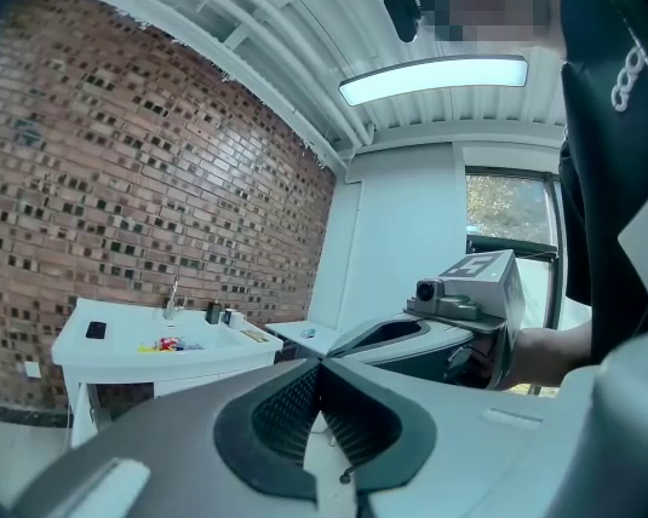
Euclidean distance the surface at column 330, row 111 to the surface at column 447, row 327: 1.93 m
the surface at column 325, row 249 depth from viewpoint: 2.06 m
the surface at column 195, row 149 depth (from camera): 0.91 m
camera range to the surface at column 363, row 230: 1.85 m
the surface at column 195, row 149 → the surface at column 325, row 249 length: 1.52 m
